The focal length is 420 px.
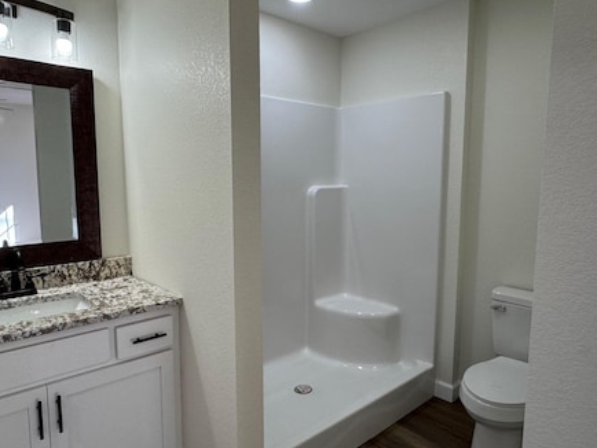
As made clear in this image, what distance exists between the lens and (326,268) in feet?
9.91

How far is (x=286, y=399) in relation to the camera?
2475 mm

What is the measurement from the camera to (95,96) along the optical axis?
6.79 feet

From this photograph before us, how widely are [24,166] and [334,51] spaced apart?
84.1 inches

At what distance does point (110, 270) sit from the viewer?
213 cm

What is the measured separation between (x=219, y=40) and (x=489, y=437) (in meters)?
2.06

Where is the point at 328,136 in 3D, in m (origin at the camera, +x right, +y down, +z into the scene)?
(0.21, -0.63, 2.99)

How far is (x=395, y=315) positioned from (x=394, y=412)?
615 mm

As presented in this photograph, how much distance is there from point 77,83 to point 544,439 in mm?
2218

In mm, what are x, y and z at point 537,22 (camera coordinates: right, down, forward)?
(1269, -1073, 2235)

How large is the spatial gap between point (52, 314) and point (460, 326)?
7.39 ft

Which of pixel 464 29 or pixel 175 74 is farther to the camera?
pixel 464 29

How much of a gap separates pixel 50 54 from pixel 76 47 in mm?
123

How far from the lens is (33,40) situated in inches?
74.0

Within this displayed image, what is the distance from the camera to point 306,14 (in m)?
2.61

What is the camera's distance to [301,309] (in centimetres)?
293

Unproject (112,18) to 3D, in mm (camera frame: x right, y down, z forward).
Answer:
(-942, -1038, 2104)

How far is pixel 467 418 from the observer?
243 centimetres

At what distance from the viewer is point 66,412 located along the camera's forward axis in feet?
5.00

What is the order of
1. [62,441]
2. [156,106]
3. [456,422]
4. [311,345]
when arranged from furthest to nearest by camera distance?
[311,345] → [456,422] → [156,106] → [62,441]

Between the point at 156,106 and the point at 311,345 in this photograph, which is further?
the point at 311,345

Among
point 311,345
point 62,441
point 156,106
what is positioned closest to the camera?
point 62,441
